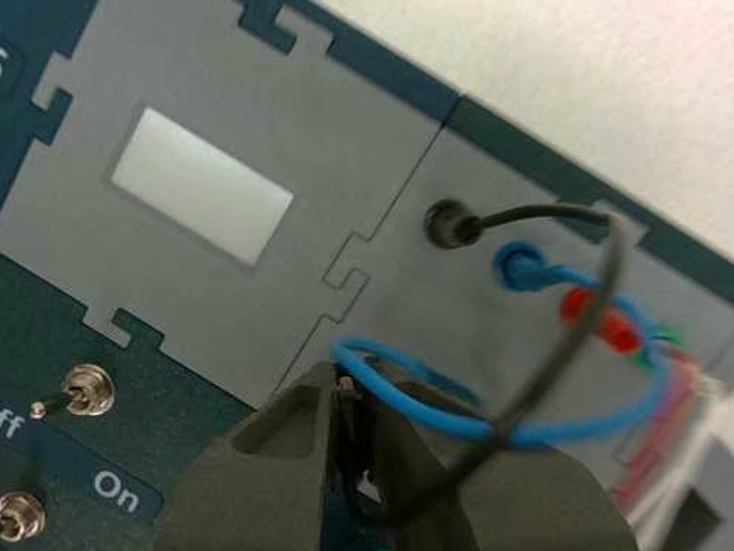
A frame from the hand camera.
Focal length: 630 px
Input: Can you tell how far the socket located at <451, 223> is from the camera? No need to be exact. Write 'None' for anything that's not in the picture.
Output: Approximately 0.18 m
Input: red-plugged lead visible? Write 1 for yes and 0 for no.
Output: 1
